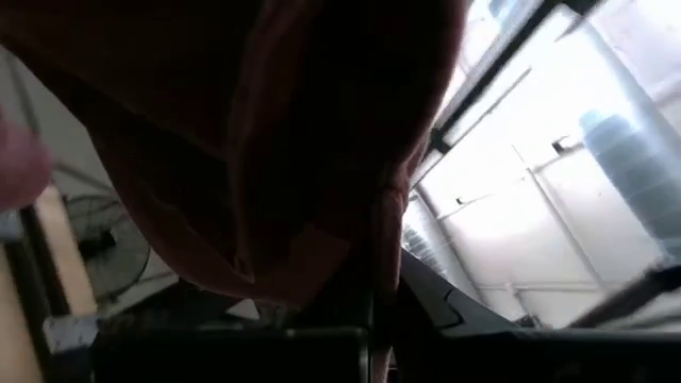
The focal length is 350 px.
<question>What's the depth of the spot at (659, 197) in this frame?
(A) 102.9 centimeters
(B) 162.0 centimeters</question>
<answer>B</answer>
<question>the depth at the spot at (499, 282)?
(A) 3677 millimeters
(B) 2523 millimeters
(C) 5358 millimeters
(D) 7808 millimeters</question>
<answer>A</answer>
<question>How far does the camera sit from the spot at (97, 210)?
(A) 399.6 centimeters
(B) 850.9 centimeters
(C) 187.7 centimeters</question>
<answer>C</answer>
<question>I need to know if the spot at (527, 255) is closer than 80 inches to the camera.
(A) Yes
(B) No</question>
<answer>B</answer>
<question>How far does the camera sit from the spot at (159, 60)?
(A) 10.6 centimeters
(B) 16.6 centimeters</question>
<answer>A</answer>
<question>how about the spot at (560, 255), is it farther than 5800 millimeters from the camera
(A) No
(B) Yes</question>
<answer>A</answer>
